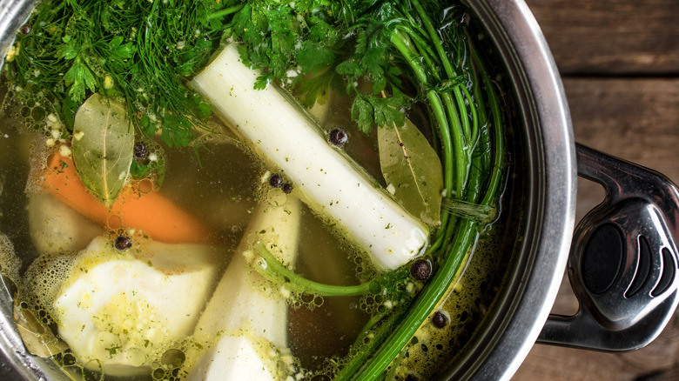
Query: What's the spatial distance between the spot at (x=97, y=305) and the bay leaf at (x=103, y=147) (meters)? Roughly is fine.
Result: 0.06 metres
Query: is the carrot at (x=124, y=206) further away than 0.1 metres from cam
Return a boolean.
Result: true
Query: What's the as-the-crow-flies distance from the carrot at (x=124, y=206) to the spot at (x=405, y=45) (meters)? Roughly is fine.
Result: 0.12 metres
Query: Measure how far the spot at (x=461, y=85) and the spot at (x=63, y=244) are from each other. Report lengths in meters. Roughly is fine.
Result: 0.16 metres
Query: Distance of the bay leaf at (x=103, y=147) from the lens (meters)? Roughly is fine.
Result: 0.22 metres
Query: The spot at (x=97, y=305) — depth (meters)? Roughly is fine.
Result: 0.22 metres
Query: Guess how far the spot at (x=63, y=244) is from the lens. Report lengths in meters. Roughly is fine.
Result: 0.23 metres
Query: I want to know how far the spot at (x=461, y=85) is from the camera. Report lengths in meters. Roughly is fine.
Result: 0.21 metres
